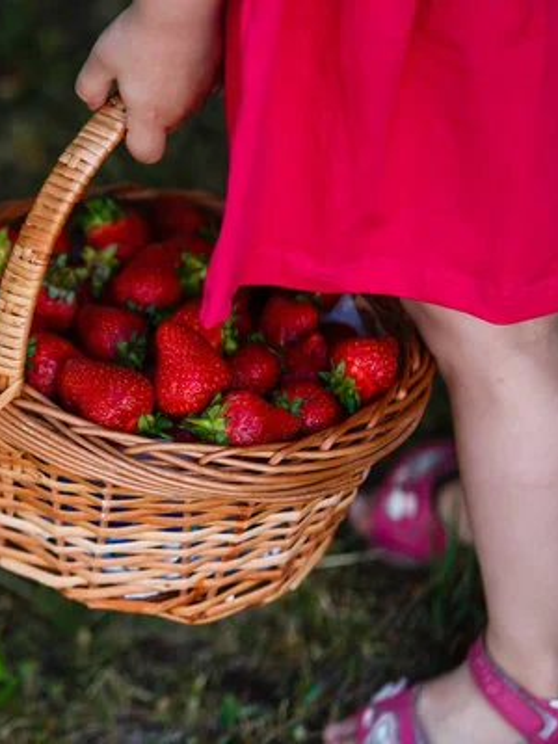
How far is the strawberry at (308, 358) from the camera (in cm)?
114.4
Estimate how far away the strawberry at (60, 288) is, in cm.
116.7
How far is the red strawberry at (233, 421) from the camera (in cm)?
109.5
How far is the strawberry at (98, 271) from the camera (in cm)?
119.2
